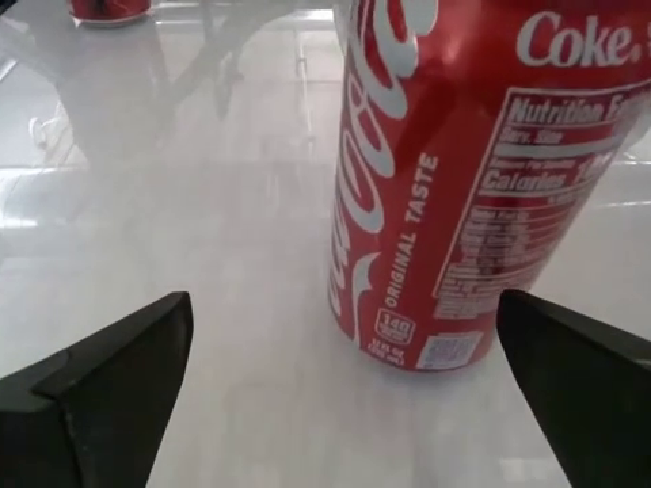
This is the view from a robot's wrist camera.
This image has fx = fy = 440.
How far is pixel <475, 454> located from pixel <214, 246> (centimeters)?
12.9 cm.
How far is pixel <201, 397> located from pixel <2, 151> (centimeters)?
19.3 cm.
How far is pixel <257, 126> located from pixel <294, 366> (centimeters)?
15.6 cm.
